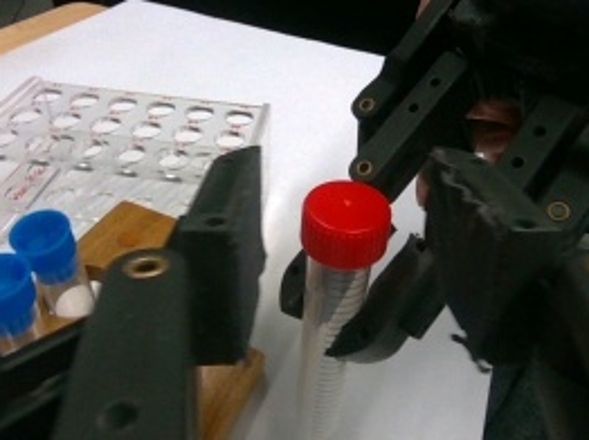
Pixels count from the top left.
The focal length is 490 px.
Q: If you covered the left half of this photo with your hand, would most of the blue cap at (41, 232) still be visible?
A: no
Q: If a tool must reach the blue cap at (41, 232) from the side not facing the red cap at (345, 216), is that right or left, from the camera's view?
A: left
